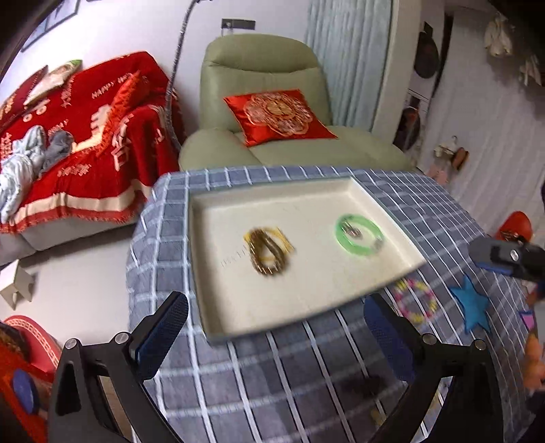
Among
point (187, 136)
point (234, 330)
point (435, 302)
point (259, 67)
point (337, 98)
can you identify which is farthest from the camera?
point (187, 136)

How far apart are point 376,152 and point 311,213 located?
0.707m

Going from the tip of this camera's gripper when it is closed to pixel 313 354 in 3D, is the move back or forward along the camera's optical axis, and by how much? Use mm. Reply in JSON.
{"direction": "forward", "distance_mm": 48}

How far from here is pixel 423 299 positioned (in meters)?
0.226

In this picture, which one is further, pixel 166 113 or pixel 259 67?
pixel 259 67

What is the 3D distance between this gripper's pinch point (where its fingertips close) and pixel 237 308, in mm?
94

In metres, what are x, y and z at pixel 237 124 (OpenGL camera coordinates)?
(-0.185, 0.543, -0.938)

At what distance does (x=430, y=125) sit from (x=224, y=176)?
8.372 feet

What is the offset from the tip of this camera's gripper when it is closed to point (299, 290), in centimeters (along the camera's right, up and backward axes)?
(2.7, -2.9, -9.6)

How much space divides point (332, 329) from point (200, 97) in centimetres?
122.0

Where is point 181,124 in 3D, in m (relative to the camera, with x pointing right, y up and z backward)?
(-0.640, 0.743, -1.204)

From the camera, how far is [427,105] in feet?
4.715

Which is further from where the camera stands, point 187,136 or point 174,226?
point 187,136

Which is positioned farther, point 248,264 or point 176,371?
point 248,264

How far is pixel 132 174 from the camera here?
2.087 feet

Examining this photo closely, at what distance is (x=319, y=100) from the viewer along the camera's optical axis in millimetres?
1100

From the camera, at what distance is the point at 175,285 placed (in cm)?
21.7

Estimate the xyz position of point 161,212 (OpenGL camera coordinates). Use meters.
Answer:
(-0.176, 0.032, -0.293)

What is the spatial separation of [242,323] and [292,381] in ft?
0.249

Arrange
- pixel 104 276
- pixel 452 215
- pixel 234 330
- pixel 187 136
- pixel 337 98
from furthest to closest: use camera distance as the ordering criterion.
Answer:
pixel 187 136
pixel 337 98
pixel 104 276
pixel 452 215
pixel 234 330

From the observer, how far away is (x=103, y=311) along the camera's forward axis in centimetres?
64.9

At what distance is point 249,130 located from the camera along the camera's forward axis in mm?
807

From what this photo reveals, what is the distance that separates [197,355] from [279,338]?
83mm

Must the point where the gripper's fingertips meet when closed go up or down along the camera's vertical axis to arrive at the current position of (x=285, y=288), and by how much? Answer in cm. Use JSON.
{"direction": "down", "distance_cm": 2.6}

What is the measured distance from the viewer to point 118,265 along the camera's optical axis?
2.665 ft

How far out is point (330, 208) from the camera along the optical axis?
343 mm

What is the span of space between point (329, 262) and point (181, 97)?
1504mm
